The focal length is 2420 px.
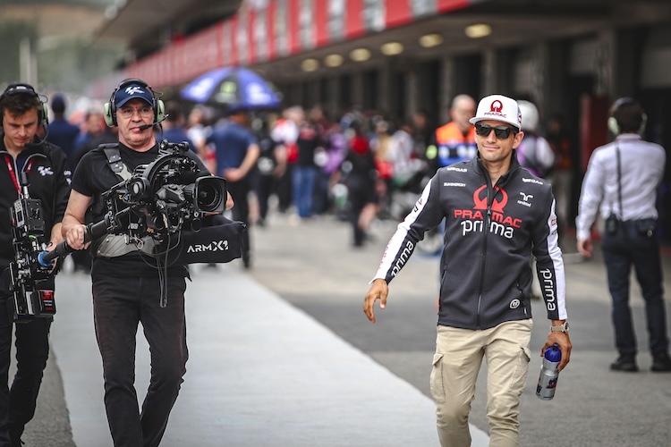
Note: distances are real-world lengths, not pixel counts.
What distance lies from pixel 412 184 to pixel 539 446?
24912 millimetres

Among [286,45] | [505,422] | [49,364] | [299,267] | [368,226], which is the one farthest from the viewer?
[286,45]

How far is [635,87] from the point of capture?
36966mm

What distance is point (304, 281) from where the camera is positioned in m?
26.6

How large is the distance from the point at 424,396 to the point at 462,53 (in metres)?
36.5

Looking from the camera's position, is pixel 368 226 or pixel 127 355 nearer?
pixel 127 355

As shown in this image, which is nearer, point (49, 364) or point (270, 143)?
point (49, 364)

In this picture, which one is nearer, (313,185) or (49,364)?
(49,364)

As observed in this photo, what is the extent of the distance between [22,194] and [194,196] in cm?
179

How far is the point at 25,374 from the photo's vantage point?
11.3m

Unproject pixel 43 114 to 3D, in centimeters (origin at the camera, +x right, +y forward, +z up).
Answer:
(-141, 1164, 52)

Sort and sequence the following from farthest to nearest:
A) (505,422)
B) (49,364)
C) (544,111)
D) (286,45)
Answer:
(286,45)
(544,111)
(49,364)
(505,422)

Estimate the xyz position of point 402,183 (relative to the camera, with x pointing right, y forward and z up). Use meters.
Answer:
(1.04, 37.71, 0.62)

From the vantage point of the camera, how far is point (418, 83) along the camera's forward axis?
56.5m

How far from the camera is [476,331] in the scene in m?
9.98

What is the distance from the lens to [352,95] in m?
69.5

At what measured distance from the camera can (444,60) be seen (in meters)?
53.0

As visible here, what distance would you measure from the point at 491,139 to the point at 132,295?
5.38 ft

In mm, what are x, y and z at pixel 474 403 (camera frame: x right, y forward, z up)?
(836, 14540, -1084)

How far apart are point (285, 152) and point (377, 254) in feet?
47.5

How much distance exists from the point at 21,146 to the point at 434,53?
133 feet

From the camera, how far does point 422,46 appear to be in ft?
157

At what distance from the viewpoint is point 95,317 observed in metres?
10.3
